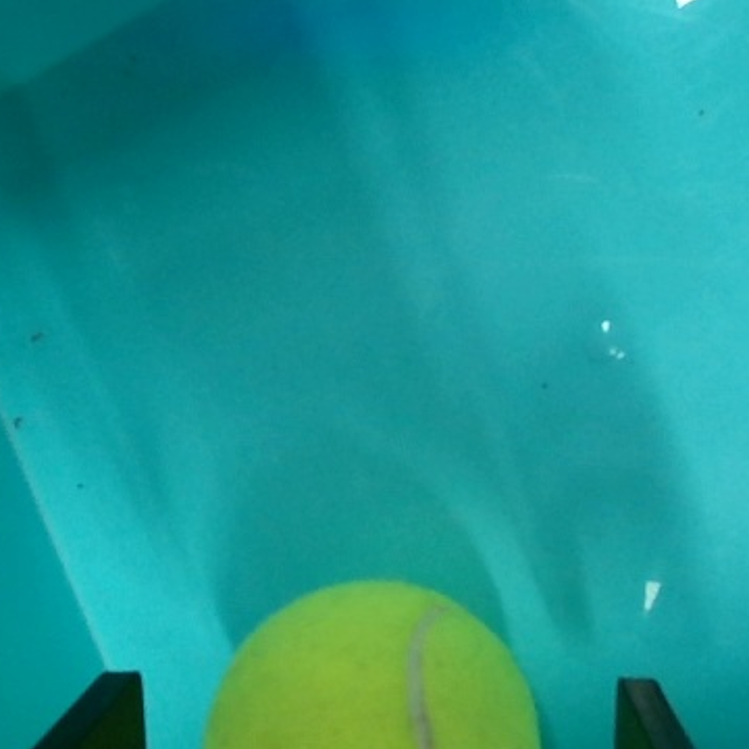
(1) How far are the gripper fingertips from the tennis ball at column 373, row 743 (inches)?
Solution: 1.0 in from the fingertips.
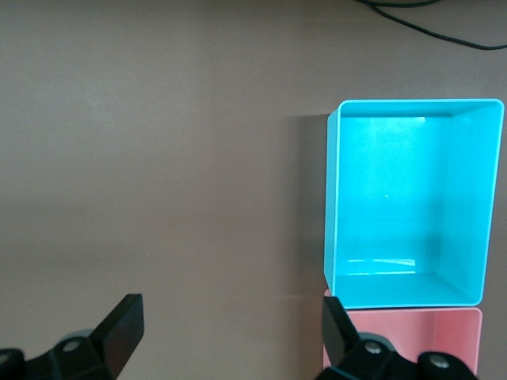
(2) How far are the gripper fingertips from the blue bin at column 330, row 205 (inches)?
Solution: 14.5 in from the fingertips.
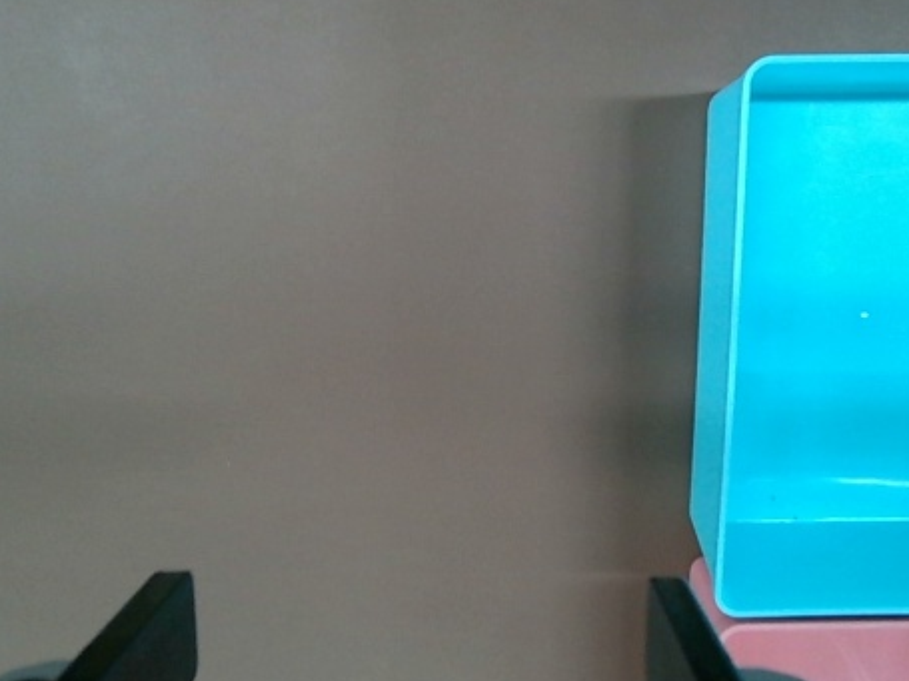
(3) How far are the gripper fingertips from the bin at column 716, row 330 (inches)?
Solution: 13.4 in from the fingertips.
